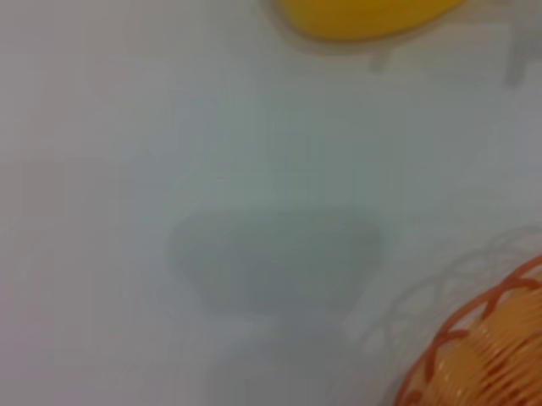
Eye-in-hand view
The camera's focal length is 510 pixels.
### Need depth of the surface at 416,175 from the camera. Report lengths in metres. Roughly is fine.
That's 0.28 m.

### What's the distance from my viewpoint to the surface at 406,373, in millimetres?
Close to 233 mm.

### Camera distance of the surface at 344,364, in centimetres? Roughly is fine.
24 cm, roughly.

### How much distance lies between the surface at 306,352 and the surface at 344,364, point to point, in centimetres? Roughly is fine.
Roughly 2 cm.

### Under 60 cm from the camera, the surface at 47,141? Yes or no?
Yes

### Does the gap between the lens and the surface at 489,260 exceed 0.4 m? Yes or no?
No

